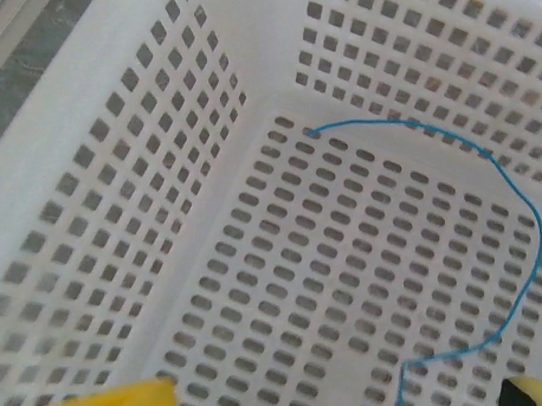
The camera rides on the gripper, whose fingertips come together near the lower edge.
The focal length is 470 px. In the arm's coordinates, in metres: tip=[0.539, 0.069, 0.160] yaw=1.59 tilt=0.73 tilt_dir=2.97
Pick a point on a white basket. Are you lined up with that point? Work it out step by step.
White basket: at (157, 224)
Going straight down, the gripper lands at: (294, 376)
Gap right in the picture ≈ -0.062 m
Gap up in the picture ≈ 0.066 m
Picture right, in the arm's axes = (cos(yaw), sin(yaw)) = (cos(1.59), sin(1.59)) = (-0.019, 1.000)
Picture up, in the arm's axes = (-sin(yaw), cos(yaw)) = (-1.000, -0.019)
Move = gap right × picture right + gap up × picture up = -0.062 × (-0.019, 1.000) + 0.066 × (-1.000, -0.019) = (-0.065, -0.063) m
Goal = tip + move = (0.539, 0.069) + (-0.065, -0.063) = (0.474, 0.006) m
Length of the move = √((-0.065)² + (-0.063)²) = 0.091 m
Lined up (within 0.02 m)? 0.091 ≥ 0.02, so no
